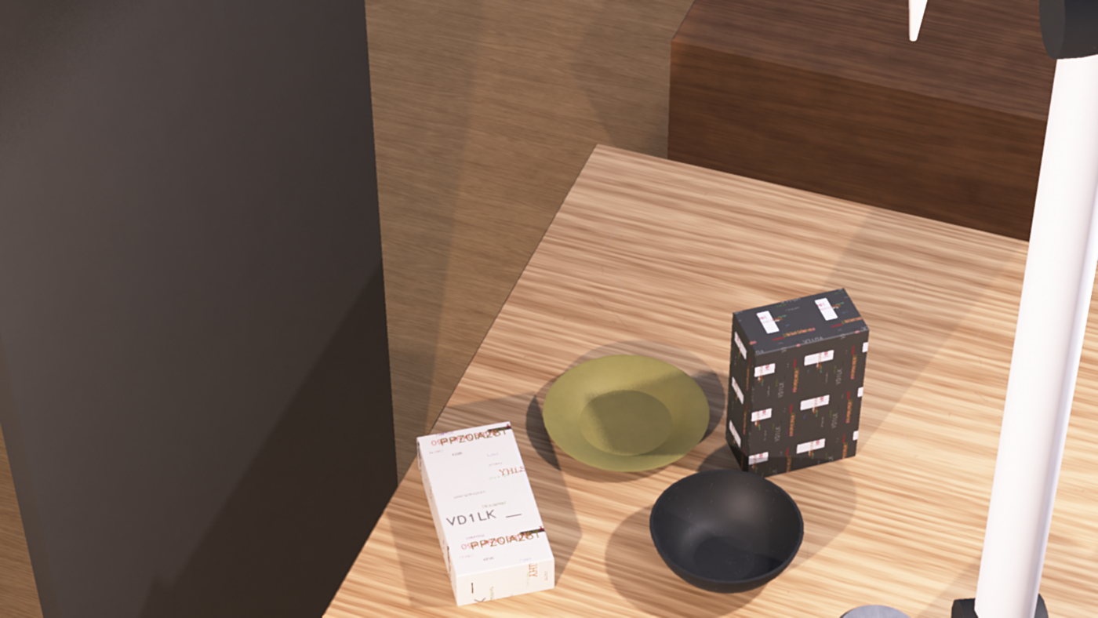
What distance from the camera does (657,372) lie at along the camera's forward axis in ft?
7.59

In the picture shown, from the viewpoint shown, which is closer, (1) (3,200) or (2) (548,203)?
(1) (3,200)

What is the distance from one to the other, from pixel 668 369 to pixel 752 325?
18.2 centimetres

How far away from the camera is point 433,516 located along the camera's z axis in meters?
2.19

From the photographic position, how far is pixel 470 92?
398.5 centimetres

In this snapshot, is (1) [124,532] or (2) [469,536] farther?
(1) [124,532]

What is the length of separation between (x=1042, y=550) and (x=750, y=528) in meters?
0.35

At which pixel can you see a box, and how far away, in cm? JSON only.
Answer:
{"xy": [796, 383], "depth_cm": 216.1}

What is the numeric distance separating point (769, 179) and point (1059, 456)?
1780mm

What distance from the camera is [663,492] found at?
2155mm

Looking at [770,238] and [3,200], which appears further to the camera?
[770,238]

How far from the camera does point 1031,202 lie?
3.43m

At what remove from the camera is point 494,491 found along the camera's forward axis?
85.36 inches

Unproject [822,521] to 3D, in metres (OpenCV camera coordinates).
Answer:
(0.243, 0.189, 2.192)

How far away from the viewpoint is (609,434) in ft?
7.44

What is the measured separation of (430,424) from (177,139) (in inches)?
48.66

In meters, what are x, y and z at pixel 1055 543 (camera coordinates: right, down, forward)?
(0.446, 0.206, 2.171)

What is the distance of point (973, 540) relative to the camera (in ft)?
7.13
